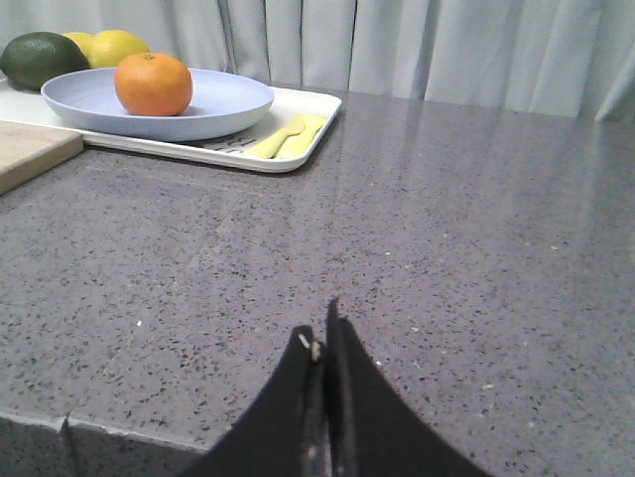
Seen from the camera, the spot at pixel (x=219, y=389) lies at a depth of 0.203 meters.
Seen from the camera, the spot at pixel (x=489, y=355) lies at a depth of 0.234 meters.
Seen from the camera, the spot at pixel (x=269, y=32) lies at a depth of 0.721 meters.
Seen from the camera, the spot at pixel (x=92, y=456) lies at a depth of 0.189 meters.
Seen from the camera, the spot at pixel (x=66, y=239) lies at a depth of 0.297 meters.
